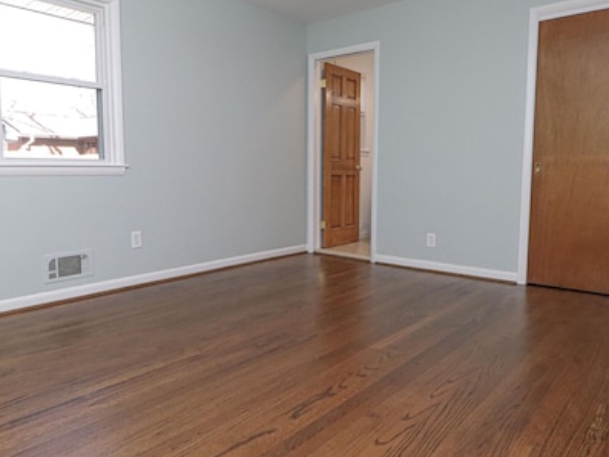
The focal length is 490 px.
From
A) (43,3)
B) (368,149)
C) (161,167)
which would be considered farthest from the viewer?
(368,149)

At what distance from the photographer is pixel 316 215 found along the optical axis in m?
5.37

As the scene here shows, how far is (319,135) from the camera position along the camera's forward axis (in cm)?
528

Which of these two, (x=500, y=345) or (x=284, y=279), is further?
(x=284, y=279)

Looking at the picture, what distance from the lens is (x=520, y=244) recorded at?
13.1 feet

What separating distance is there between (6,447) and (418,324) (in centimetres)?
211

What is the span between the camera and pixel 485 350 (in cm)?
248

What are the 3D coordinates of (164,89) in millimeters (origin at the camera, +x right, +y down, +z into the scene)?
(-1106, -1097, 3813)

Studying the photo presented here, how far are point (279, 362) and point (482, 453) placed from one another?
968mm

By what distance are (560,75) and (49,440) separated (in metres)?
3.92

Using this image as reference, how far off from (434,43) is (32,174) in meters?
3.35

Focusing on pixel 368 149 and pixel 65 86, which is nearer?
pixel 65 86

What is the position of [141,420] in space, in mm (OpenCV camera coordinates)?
(-577, 681, 1703)

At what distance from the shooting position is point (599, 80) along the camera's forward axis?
3.58 metres

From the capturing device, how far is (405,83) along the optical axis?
448 cm

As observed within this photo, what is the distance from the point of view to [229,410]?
180 cm

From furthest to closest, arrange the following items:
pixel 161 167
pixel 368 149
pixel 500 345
pixel 368 149 → pixel 161 167 → pixel 500 345

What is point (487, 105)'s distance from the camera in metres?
4.07

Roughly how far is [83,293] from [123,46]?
1.81 meters

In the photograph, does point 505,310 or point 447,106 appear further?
point 447,106

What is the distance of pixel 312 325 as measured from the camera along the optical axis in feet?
9.23

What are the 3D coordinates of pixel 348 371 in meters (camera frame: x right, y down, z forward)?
(0.19, 0.63, 2.17)

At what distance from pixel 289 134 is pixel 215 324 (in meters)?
2.71
